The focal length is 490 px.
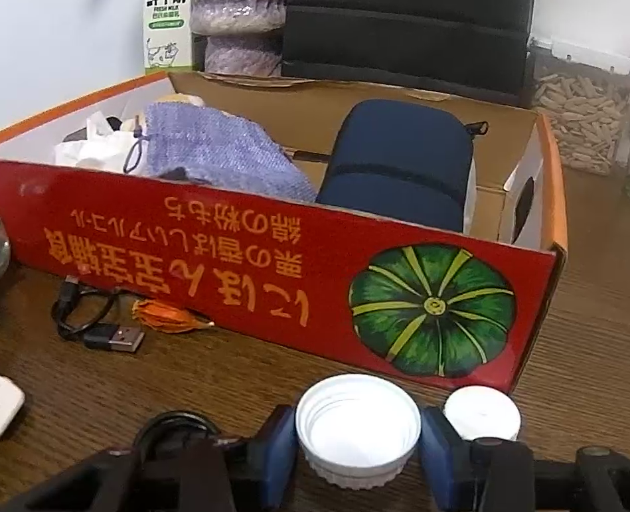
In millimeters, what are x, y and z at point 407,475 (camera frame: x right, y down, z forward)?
(31, 74, 155)

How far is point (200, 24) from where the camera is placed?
53.6 cm

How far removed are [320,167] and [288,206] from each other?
9.38 inches

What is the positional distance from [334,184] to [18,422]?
6.90 inches

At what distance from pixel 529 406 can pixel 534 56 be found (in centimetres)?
37.4

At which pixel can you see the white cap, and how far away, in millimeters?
(357,433), 132 millimeters

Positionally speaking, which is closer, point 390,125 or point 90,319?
point 90,319

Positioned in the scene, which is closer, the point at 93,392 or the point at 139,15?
the point at 93,392

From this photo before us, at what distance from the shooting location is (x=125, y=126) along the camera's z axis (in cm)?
35.2

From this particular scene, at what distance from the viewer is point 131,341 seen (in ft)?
0.679

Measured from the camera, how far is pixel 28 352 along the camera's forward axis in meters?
0.206

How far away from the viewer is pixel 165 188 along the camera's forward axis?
189mm

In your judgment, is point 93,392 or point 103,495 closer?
point 103,495

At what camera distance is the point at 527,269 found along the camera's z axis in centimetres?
15.0

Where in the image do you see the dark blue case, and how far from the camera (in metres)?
(401,168), 0.229 metres

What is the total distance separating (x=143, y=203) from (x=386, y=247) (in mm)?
103

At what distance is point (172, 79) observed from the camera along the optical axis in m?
0.433

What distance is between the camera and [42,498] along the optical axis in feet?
0.220

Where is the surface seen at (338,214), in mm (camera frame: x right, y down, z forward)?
(8, -14, 167)
